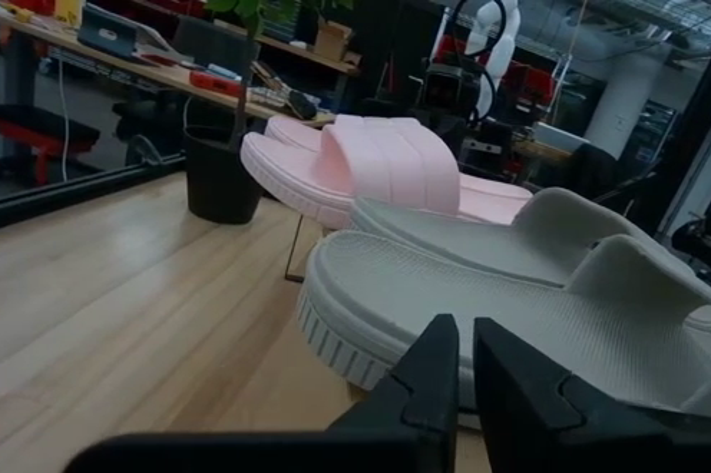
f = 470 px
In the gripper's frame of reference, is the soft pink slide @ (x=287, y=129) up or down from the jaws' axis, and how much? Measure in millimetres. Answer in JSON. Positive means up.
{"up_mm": 28}
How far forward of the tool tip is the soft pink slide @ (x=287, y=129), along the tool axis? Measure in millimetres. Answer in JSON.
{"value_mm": 301}
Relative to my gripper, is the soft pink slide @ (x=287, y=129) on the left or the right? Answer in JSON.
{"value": "left"}
